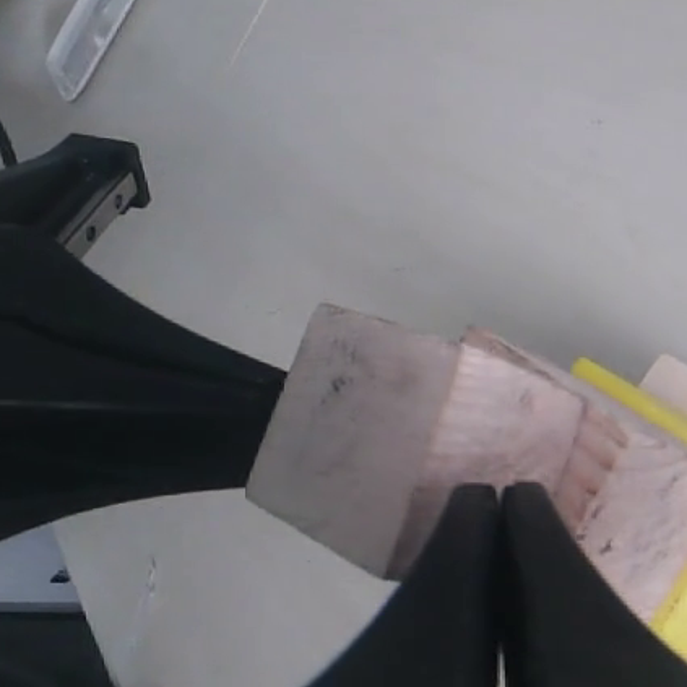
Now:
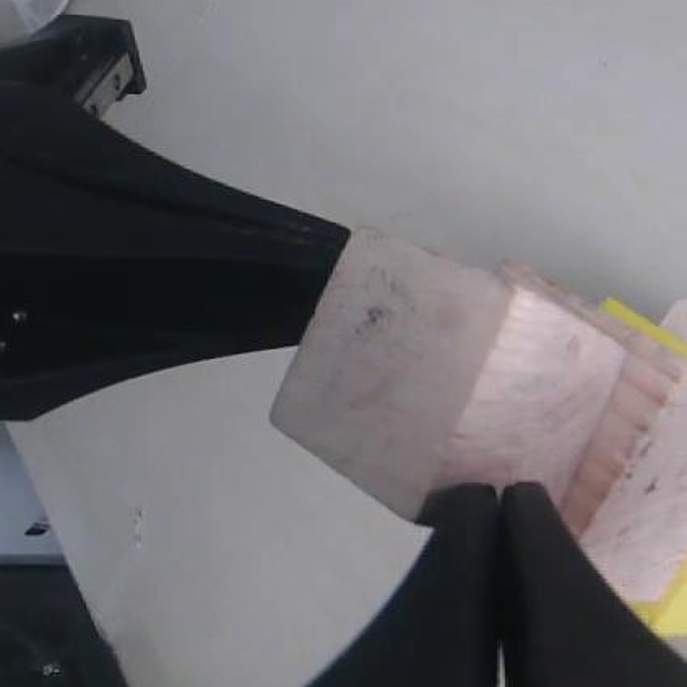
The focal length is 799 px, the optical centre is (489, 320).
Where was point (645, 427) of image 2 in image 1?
[595, 491]
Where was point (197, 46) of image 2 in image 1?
[219, 107]
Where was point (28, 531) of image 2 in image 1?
[53, 579]
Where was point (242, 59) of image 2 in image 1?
[261, 120]
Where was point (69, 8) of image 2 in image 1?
[96, 73]
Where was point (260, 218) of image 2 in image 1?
moved
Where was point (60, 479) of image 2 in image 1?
[80, 529]
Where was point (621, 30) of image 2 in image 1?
[616, 91]
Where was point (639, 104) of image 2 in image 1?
[633, 162]
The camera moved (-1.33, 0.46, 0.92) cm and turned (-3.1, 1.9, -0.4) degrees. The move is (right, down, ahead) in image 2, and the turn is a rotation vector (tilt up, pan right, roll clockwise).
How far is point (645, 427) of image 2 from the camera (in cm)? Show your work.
Same point in image 1: (595, 491)
Lens distortion: small
Corrected for the turn = (595, 491) rotated by (3.1, -1.9, 0.4) degrees = (566, 446)
Parallax in x = 566 - 645 = -79 px
Pixels from centre = 566 - 489 = 77 px
Depth = (focal length × move right - pixels from centre × move ahead) / parallax = (799 × (-1.33) - 77 × 0.92) / (-79) = (-1062.67 - 70.84) / (-79) = -1133.51 / (-79) = 14.3 cm
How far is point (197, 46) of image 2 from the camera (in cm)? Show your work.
Same point in image 1: (219, 107)
Lens distortion: small
Corrected for the turn = (219, 107) rotated by (3.1, -1.9, 0.4) degrees = (186, 55)
Parallax in x = 186 - 197 = -11 px
Pixels from centre = 186 - 489 = -303 px
Depth = (focal length × move right - pixels from centre × move ahead) / parallax = (799 × (-1.33) - (-303) × 0.92) / (-11) = (-1062.67 - (-278.76)) / (-11) = -783.91 / (-11) = 71.3 cm
